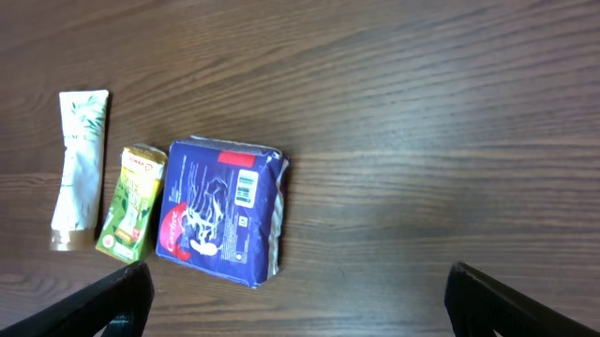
[request] If the image is rotated 180 degrees, which side of the tube at pixel (82, 103) does the purple pack at pixel (221, 212) end up on: left or right?
[reply] left
[request] After rotating the picture a whole turn, is the tube at pixel (82, 103) on the left or right of the purple pack at pixel (221, 212)?
[reply] left
